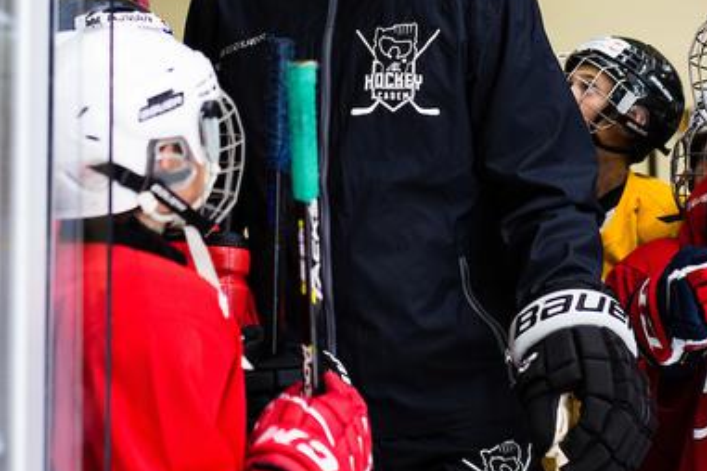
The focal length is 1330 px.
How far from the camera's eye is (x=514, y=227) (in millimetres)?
1908

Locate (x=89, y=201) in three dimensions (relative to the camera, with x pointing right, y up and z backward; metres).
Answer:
(-0.22, 0.03, -1.12)

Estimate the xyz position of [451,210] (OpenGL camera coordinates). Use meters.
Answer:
(0.14, 0.04, -1.94)

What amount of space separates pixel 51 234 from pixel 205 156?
0.47 metres

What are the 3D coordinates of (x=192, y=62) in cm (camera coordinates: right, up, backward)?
(-19, 20, -152)

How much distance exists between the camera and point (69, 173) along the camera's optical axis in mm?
1094

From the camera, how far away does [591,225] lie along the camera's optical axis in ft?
6.19

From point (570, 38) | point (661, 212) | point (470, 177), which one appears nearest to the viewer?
point (470, 177)

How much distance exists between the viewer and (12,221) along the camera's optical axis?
1.05 meters

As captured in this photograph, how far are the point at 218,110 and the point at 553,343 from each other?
1.75 feet

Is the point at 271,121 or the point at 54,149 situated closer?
the point at 54,149

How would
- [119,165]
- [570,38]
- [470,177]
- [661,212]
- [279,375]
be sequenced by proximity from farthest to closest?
[570,38], [661,212], [470,177], [279,375], [119,165]

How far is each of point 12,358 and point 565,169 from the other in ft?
3.47

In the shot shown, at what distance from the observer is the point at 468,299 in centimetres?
194

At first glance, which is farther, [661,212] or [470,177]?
[661,212]

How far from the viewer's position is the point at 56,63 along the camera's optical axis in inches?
42.5

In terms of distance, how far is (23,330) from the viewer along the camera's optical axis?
3.44 feet

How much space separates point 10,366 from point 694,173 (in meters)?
1.87

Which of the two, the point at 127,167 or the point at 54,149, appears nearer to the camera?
the point at 54,149

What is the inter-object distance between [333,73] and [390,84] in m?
0.09

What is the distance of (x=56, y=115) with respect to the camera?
1082 millimetres

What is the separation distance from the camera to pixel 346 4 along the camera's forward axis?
200cm

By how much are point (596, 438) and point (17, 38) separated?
3.19 feet
